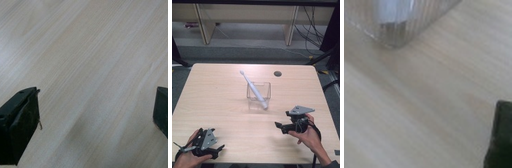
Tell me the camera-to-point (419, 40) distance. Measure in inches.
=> 8.8 in
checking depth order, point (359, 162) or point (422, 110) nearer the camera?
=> point (359, 162)
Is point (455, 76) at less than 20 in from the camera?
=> yes
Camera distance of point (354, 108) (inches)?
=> 7.3 in
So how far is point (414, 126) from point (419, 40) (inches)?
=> 2.4 in
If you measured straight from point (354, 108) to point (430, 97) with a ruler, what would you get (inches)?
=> 1.7 in
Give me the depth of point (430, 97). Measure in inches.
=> 7.8 in
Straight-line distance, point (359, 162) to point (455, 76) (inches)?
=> 3.0 in
